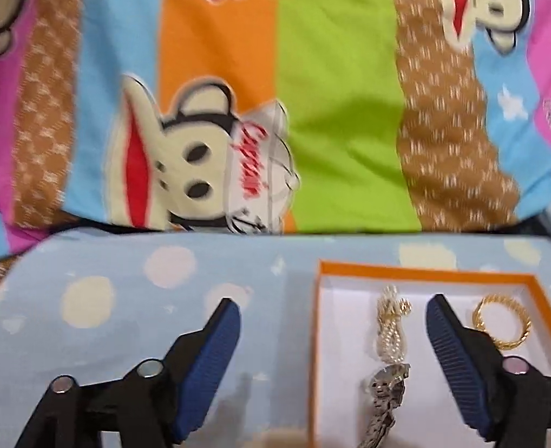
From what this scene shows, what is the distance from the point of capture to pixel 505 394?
0.195ft

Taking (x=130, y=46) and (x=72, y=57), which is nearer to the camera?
(x=130, y=46)

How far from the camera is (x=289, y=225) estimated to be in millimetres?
349

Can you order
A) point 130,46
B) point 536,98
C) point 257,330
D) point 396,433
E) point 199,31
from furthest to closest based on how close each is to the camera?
point 536,98 → point 199,31 → point 130,46 → point 257,330 → point 396,433

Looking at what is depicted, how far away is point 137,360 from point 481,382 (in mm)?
215

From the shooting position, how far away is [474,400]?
0.211 ft

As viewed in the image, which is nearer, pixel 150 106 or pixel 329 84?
pixel 150 106

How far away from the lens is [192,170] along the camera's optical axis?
32.3 centimetres

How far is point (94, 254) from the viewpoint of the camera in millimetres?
283

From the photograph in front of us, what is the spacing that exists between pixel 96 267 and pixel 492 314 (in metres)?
0.355

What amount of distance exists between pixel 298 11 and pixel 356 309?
12.65 inches

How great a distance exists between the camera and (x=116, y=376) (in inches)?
7.73

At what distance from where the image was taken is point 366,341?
0.227 m

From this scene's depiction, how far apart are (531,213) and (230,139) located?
382 millimetres

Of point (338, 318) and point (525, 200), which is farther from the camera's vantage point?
point (525, 200)

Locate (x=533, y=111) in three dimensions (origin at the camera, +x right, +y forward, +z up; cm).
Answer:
(39.8, 38.5, 17.8)

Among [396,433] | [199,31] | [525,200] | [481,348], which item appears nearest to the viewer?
[481,348]

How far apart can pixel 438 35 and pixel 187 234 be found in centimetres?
40.0

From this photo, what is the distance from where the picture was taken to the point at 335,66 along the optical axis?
1.100 feet

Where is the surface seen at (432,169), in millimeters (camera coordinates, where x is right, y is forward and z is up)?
(181, 354, 63)

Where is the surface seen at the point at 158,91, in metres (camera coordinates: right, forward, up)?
(-0.120, 0.298, 0.128)

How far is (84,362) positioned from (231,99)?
0.926 ft

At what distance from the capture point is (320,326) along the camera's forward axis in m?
0.239
